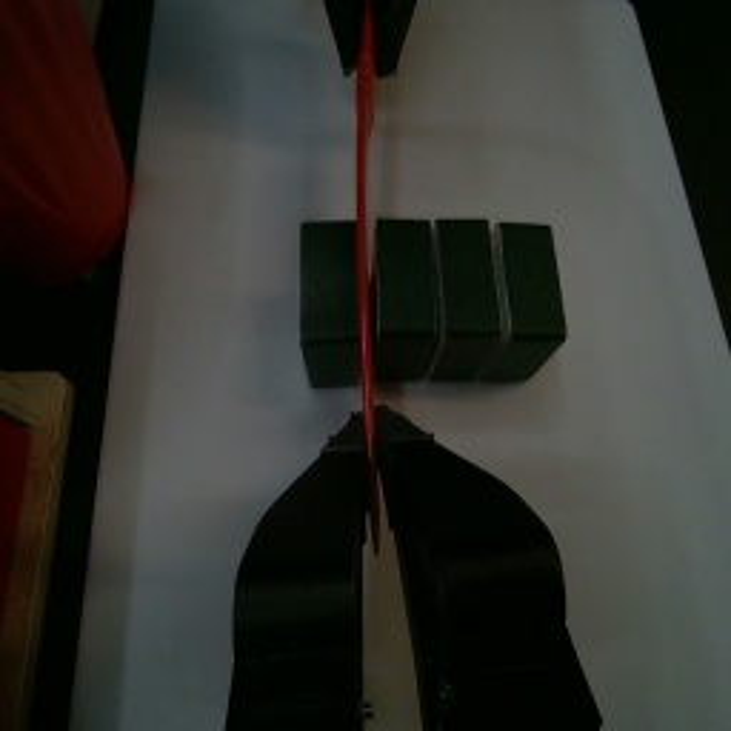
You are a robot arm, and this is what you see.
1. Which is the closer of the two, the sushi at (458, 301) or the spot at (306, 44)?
The sushi at (458, 301), I think.
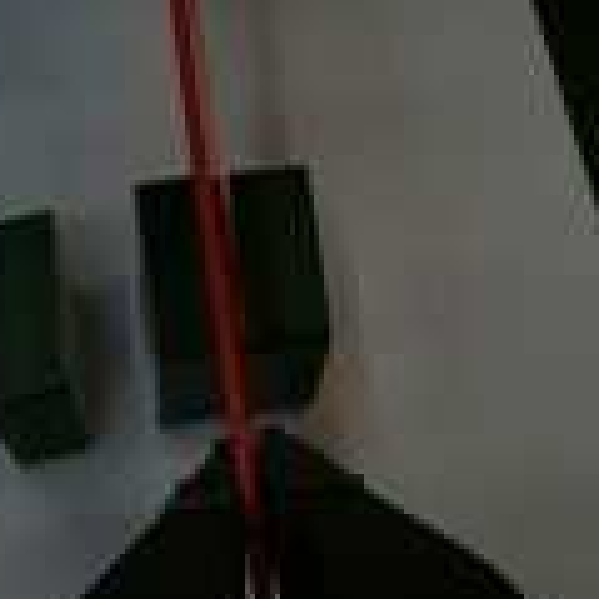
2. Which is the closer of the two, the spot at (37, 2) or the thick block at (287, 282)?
The thick block at (287, 282), I think.
